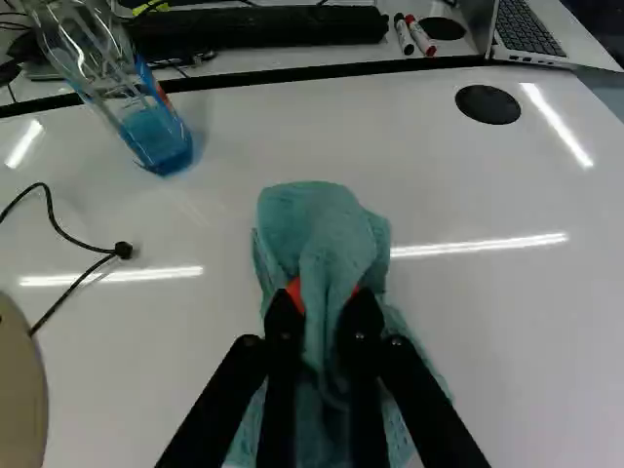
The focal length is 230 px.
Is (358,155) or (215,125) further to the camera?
(215,125)

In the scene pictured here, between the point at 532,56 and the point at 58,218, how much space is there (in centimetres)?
69.7

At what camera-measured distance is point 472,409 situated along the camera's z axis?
0.170m

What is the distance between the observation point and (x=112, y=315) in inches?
8.14

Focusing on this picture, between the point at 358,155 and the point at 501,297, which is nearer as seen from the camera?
the point at 501,297

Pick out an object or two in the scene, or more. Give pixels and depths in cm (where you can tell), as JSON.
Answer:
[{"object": "green towel", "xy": [322, 229], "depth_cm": 14.2}, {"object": "thin black cable", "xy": [69, 238]}, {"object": "bottle", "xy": [152, 126], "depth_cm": 23.5}]

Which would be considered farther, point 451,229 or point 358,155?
point 358,155

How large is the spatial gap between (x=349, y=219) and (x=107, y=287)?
0.240 metres

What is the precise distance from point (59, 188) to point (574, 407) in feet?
1.831

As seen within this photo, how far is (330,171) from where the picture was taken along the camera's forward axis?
0.919 ft

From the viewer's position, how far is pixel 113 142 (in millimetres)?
308

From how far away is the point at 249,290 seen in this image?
21.5cm

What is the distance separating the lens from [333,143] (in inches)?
11.84

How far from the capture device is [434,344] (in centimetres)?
19.2

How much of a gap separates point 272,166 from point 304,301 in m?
0.211

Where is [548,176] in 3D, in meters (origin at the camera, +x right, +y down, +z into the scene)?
(0.270, -0.078, 0.271)

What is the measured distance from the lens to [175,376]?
0.183 m

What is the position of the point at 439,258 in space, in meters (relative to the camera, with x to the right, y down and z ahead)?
(0.115, 0.016, 0.227)
